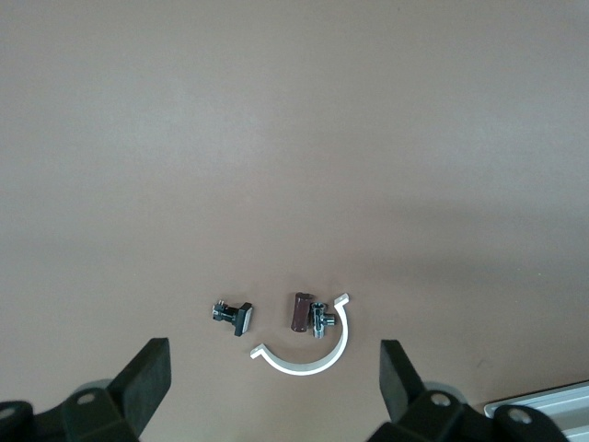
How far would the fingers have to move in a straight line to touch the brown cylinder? 43.7 cm
